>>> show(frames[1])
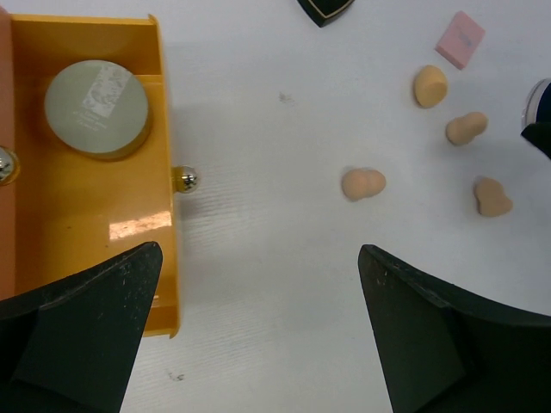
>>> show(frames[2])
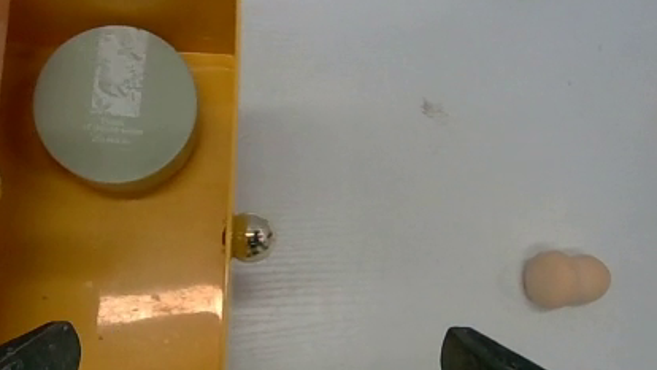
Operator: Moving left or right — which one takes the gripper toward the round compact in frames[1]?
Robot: left
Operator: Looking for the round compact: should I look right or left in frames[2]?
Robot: left
